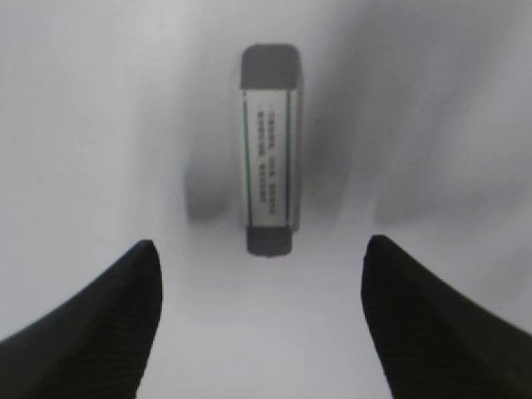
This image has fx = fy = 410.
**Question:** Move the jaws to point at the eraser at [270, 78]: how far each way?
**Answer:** I'd say 0.2 cm right and 5.4 cm up.

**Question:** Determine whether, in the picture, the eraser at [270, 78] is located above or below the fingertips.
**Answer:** The eraser at [270, 78] appears above the fingertips in the picture.

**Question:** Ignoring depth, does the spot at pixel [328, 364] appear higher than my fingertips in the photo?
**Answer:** No.

